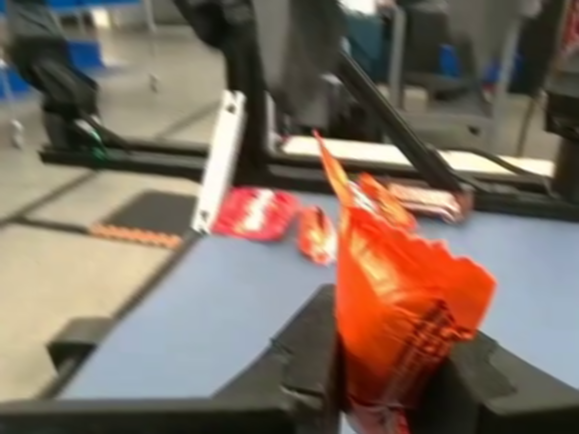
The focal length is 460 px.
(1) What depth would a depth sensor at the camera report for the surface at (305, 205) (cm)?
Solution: 48.7 cm or so.
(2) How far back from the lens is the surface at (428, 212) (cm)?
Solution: I'd say 45.4 cm.
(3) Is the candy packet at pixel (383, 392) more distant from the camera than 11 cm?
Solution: No
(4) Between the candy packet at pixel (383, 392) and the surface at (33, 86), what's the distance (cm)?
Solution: They're about 59.5 cm apart.
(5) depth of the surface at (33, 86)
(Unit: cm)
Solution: 55.4 cm.
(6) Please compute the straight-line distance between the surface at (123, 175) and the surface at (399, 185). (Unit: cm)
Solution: roughly 253.7 cm
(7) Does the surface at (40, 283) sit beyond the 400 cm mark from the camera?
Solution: No
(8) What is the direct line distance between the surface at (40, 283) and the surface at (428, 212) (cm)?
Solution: Straight line: 176.9 cm.
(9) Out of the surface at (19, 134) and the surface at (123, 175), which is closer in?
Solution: The surface at (123, 175) is closest.
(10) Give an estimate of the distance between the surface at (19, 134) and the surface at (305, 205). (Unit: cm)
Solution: Somewhere around 342.1 cm.
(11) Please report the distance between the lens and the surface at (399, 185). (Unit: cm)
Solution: I'd say 48.6 cm.
